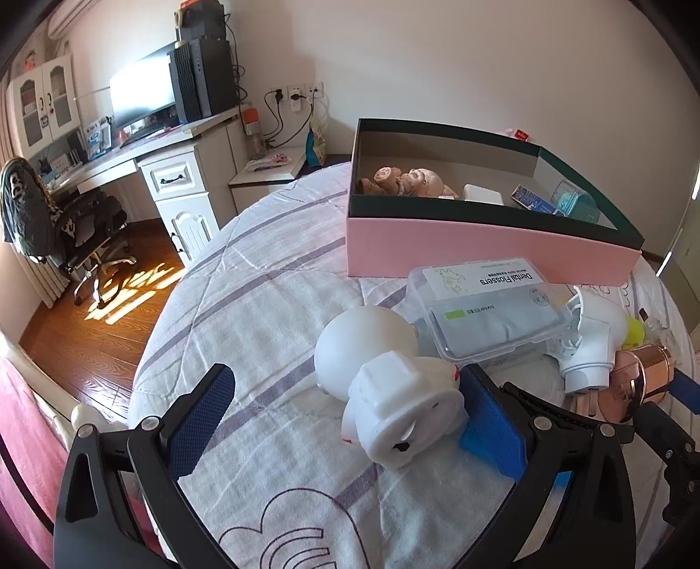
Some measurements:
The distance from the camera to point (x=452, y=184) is 0.265 m.
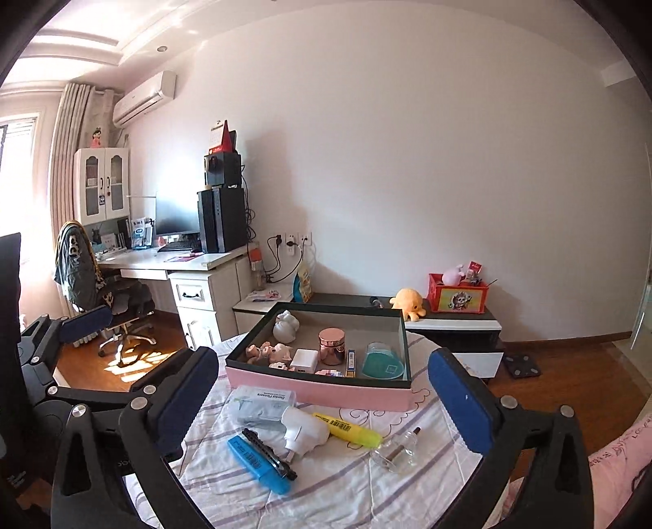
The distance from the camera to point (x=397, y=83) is 1.114 m.
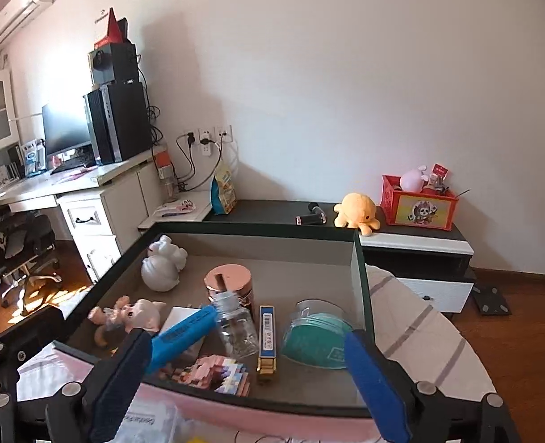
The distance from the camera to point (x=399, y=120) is 1.102 m.
